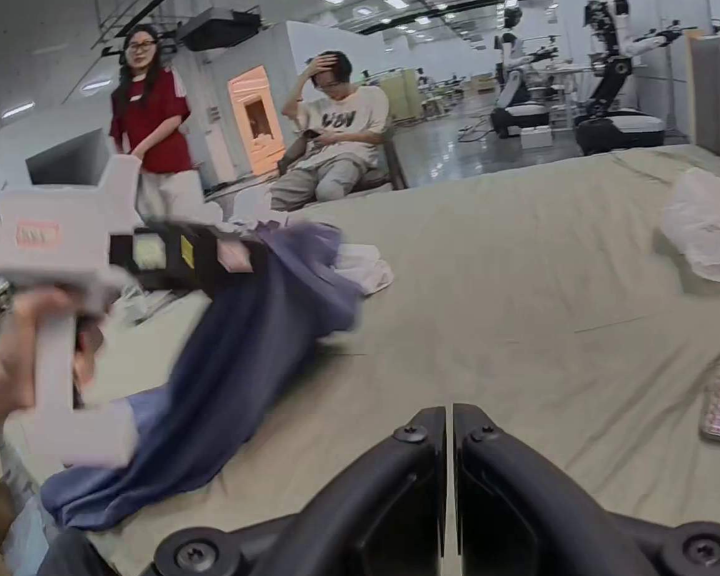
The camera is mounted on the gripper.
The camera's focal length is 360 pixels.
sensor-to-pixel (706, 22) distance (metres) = 1.054
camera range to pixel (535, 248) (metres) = 0.542
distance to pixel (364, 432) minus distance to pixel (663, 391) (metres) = 0.118
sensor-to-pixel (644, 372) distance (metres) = 0.271
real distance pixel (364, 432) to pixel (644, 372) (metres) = 0.298
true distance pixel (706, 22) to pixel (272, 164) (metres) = 7.594
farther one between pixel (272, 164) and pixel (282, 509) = pixel (272, 164)
